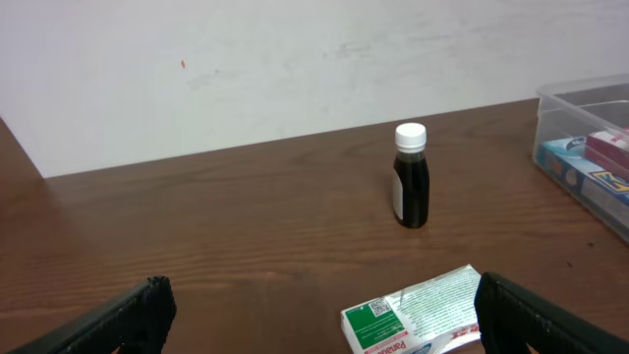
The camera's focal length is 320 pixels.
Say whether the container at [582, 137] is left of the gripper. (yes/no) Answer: no
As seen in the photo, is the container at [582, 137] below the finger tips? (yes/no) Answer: no
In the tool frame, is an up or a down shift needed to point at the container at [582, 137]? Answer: down
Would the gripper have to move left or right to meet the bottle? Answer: right
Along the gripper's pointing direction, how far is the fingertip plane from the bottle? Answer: 22.4 centimeters
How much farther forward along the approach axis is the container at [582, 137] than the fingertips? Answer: 24.9 centimeters
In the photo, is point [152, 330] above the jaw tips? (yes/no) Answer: no
